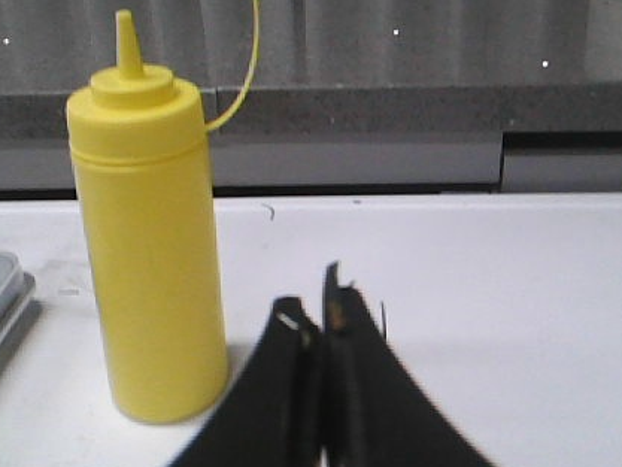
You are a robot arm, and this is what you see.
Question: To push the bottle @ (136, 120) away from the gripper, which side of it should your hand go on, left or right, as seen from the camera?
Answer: Right

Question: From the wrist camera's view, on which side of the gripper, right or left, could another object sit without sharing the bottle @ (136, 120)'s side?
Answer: Right

